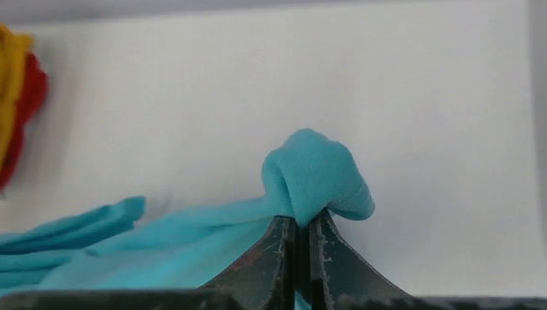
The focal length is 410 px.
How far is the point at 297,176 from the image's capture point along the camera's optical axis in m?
0.129

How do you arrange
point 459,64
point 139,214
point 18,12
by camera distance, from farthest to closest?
1. point 18,12
2. point 139,214
3. point 459,64

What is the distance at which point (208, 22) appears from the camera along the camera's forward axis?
1.739 feet

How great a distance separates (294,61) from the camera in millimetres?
468

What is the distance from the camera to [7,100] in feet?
1.728

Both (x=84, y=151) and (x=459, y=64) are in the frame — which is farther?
(x=84, y=151)

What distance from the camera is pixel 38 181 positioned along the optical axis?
0.534 metres

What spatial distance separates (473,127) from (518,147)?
44 millimetres

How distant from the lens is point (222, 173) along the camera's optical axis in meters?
0.450

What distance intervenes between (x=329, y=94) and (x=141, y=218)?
0.249 metres

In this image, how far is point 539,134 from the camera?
0.352 m

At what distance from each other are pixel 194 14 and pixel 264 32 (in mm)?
109

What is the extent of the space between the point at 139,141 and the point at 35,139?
0.164m

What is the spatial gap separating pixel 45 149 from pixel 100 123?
0.083 m

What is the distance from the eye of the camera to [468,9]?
0.416m

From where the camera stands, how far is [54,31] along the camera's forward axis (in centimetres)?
62.4

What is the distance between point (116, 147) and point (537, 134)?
1.521ft

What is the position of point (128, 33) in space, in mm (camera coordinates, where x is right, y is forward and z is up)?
(-195, 572, 165)

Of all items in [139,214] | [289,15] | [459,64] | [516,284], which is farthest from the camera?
[289,15]

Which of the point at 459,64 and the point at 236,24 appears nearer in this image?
the point at 459,64

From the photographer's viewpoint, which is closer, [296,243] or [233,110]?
[296,243]

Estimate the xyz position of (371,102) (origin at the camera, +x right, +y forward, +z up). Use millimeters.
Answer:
(104, 419, 55)

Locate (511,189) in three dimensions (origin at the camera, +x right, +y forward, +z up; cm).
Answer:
(21.7, 34.5, -3.1)
